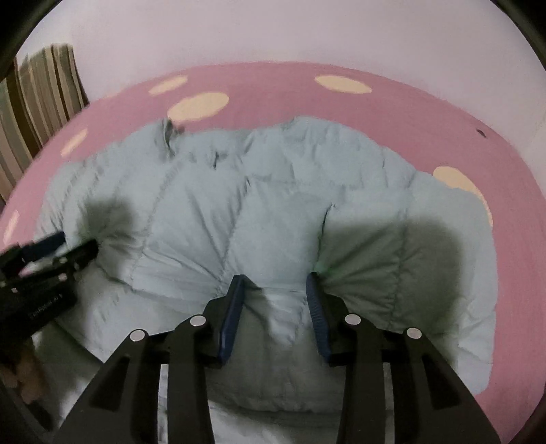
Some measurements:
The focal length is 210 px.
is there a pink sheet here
Yep

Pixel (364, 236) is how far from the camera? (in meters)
0.131

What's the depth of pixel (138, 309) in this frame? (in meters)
0.109

